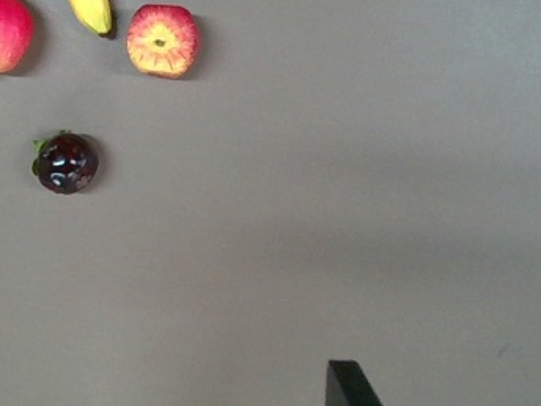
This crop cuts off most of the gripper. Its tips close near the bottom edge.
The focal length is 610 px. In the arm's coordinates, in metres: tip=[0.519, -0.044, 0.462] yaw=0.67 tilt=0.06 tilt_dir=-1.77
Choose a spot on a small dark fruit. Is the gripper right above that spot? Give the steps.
Small dark fruit: pixel (65, 162)
Where the gripper would land: (196, 162)
Offset right in the image ≈ -0.125 m
Offset up in the image ≈ 0.008 m
Image right, in the arm's axes = (cos(yaw), sin(yaw)) = (cos(0.67), sin(0.67)) = (0.784, 0.621)
Image up, in the arm's axes = (-sin(yaw), cos(yaw)) = (-0.621, 0.784)
Move = offset right * image right + offset up * image up = -0.125 * (0.784, 0.621) + 0.008 * (-0.621, 0.784) = (-0.103, -0.071) m
Target = tip + move = (0.519, -0.044) + (-0.103, -0.071) = (0.416, -0.115) m
Length of the move = sqrt((-0.103)^2 + (-0.071)^2) = 0.125 m
Lined up (within 0.02 m)? 0.125 >= 0.02, so no
